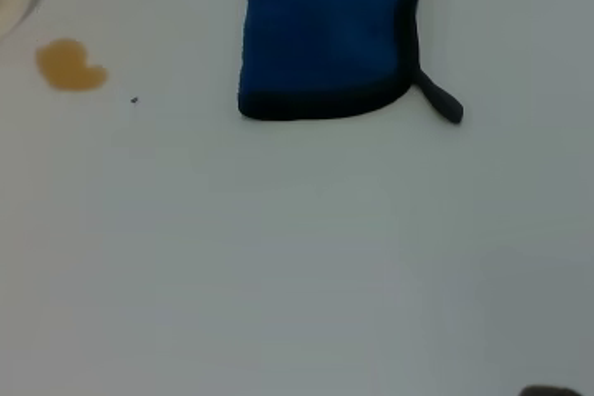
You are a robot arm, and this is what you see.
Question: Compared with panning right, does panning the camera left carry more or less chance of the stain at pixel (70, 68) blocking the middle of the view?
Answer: More.

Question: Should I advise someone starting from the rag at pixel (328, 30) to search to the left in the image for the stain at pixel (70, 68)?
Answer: Yes.

